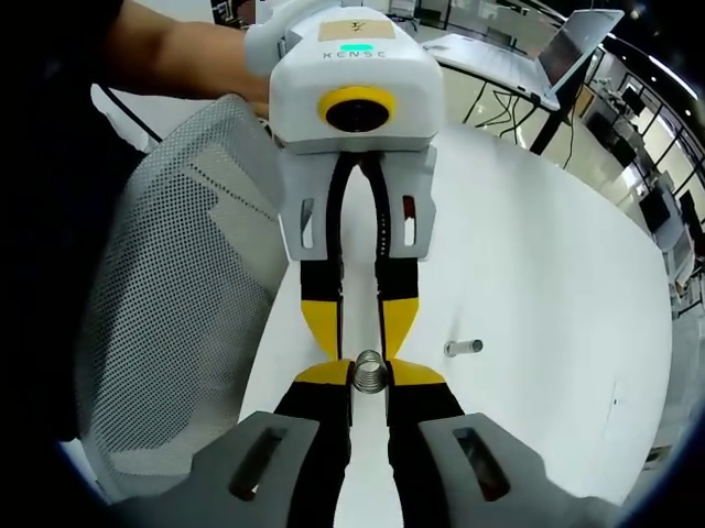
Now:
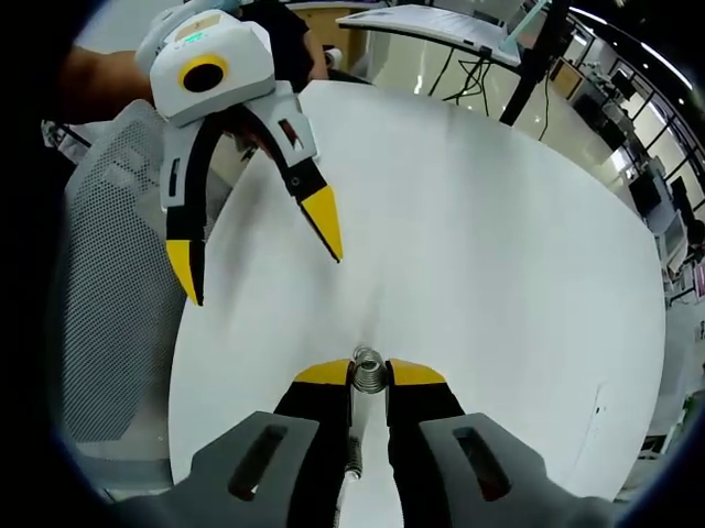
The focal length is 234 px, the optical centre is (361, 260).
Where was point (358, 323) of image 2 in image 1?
[446, 327]
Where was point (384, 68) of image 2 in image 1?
hidden
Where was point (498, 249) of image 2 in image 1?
[541, 267]
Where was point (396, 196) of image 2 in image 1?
[465, 221]
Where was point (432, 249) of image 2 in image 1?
[496, 266]
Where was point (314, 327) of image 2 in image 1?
[411, 331]
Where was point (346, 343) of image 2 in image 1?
[437, 344]
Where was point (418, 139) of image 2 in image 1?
[474, 171]
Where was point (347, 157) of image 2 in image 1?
hidden
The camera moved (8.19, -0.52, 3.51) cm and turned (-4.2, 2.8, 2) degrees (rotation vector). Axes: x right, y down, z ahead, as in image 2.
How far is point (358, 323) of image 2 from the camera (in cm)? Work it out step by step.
Same point in image 1: (446, 327)
Lens distortion: too large to triangulate
Depth by eye ≈ 19.8 cm
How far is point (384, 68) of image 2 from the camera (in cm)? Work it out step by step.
Same point in image 1: hidden, so can't triangulate
Depth by eye ≈ 161.9 cm
